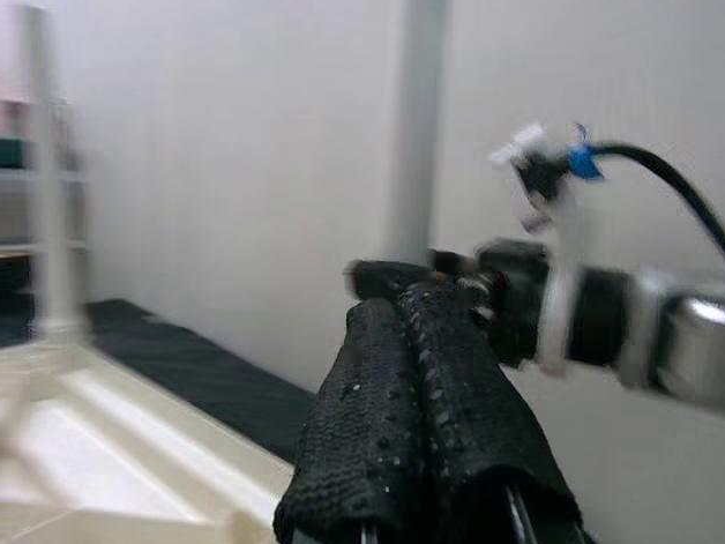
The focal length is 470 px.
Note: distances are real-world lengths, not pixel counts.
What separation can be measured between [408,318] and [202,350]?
0.85m

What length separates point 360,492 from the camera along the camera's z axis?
2.53 inches

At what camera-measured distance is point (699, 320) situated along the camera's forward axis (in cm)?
21.3

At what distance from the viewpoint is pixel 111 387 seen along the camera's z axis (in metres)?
0.58

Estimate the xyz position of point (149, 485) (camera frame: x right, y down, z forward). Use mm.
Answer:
(-197, 197, 437)

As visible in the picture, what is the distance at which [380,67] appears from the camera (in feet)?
1.98

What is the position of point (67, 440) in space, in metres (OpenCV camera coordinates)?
(-0.308, 0.176, 0.495)

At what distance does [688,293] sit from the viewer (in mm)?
219

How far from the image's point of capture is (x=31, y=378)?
0.57m

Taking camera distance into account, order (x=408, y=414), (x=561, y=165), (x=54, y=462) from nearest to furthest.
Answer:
(x=408, y=414) → (x=561, y=165) → (x=54, y=462)

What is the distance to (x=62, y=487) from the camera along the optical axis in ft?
1.38

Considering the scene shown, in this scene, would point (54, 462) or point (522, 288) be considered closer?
point (522, 288)

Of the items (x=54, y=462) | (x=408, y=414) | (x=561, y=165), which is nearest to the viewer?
(x=408, y=414)

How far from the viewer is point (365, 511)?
63 mm

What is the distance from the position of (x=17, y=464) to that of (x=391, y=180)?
49.3cm

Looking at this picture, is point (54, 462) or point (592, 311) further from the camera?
point (54, 462)

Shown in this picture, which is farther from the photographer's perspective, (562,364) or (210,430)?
(210,430)

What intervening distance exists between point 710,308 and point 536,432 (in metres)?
0.20

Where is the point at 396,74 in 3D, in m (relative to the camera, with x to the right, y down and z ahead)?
(0.042, -0.247, 0.588)

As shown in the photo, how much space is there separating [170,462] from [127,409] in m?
0.11

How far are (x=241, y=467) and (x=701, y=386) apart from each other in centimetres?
39.3

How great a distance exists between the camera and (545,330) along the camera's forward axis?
0.776 feet
